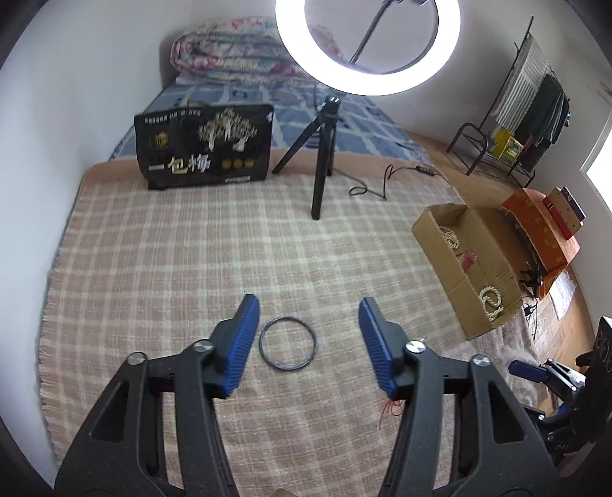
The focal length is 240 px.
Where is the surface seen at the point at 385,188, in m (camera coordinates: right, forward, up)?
(0.179, 0.511, 0.121)

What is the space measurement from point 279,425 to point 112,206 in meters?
0.434

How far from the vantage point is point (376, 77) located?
10.55 inches

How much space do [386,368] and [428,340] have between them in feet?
0.994

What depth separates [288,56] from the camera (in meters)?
0.785

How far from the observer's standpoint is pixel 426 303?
0.344 metres

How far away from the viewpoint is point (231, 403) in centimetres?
20.8

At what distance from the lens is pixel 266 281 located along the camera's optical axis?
313 mm

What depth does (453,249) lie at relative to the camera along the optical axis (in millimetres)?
433

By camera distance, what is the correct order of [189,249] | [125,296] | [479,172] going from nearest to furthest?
[125,296], [189,249], [479,172]

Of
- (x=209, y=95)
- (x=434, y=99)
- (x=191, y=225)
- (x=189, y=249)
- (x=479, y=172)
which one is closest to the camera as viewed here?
(x=189, y=249)

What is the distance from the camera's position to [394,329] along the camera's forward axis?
88mm

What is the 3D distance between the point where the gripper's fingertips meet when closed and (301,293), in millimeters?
187

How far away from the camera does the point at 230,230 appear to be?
350mm

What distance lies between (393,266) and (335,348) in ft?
0.575

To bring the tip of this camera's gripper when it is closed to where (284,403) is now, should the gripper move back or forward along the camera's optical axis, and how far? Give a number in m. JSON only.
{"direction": "forward", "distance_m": 0.091}

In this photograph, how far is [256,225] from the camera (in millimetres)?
368

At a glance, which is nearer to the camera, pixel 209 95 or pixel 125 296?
pixel 125 296

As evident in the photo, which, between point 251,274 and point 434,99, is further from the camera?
point 434,99

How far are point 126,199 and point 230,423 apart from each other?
0.394m

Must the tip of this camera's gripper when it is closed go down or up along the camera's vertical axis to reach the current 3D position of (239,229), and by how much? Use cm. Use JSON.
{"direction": "up", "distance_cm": 5.3}

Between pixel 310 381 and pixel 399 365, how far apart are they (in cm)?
21.6

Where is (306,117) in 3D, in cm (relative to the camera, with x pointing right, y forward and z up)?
(0.0, 70.6, 40.8)

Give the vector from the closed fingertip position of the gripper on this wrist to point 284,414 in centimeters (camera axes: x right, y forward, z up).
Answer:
(-2.5, 8.3, -16.2)

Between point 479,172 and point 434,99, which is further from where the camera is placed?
point 479,172

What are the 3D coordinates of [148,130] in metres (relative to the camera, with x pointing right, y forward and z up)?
(-0.254, 0.285, 0.178)

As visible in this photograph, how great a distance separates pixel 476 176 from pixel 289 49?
2.113 meters
